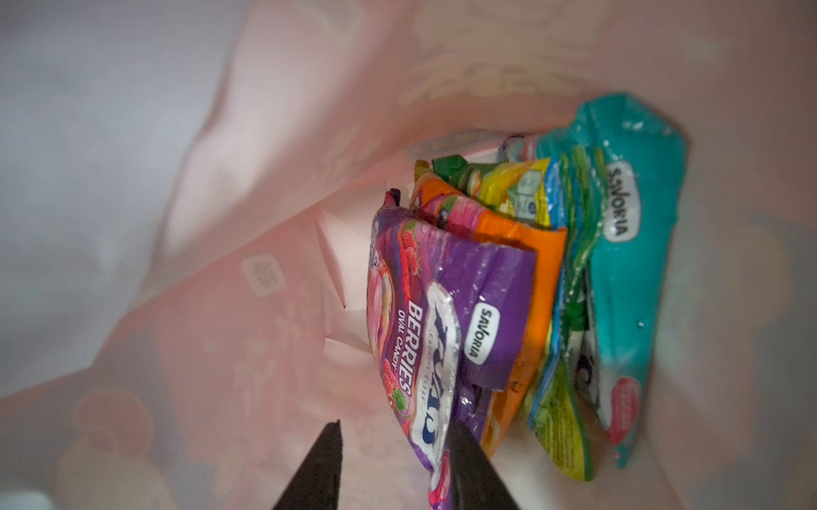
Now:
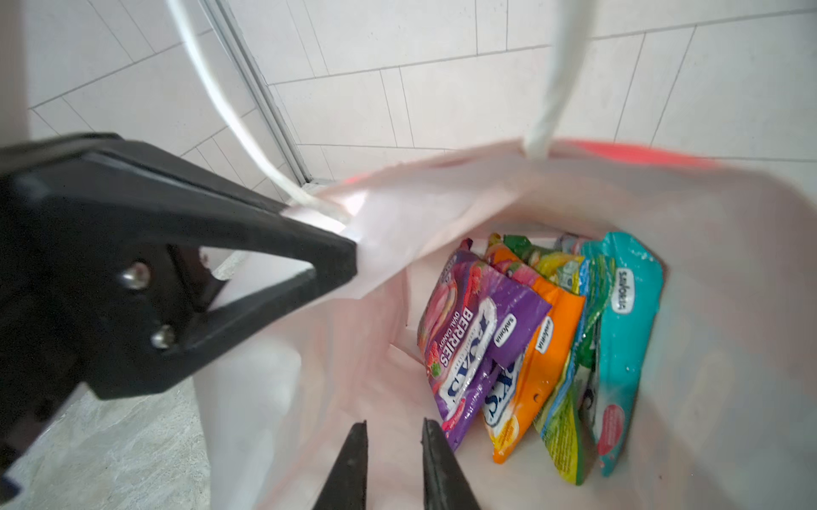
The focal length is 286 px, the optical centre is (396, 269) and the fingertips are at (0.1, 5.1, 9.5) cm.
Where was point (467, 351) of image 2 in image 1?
[430, 370]
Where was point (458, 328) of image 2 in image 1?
[410, 334]
